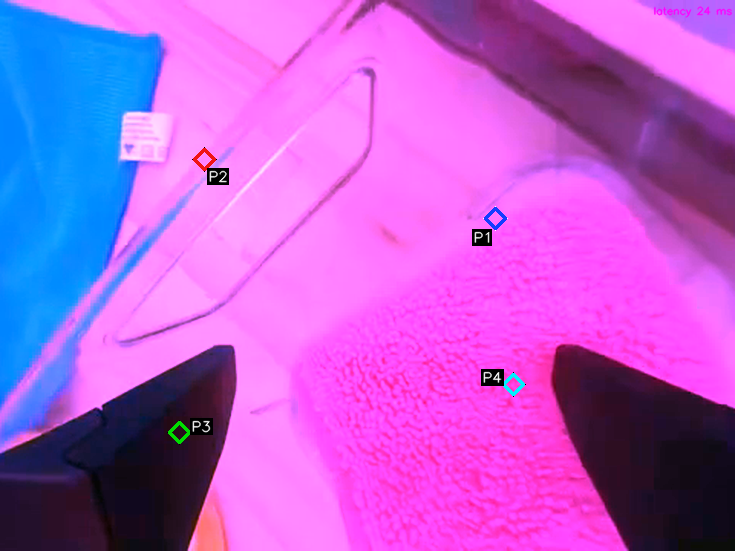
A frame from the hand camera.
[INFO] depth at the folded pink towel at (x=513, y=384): 12.3 centimeters
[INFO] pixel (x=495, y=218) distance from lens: 17.7 centimeters
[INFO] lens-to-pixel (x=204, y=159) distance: 22.2 centimeters
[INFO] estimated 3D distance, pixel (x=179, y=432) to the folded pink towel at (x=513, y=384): 8.0 centimeters
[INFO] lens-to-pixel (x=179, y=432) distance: 7.8 centimeters
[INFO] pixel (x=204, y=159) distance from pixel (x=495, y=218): 13.1 centimeters
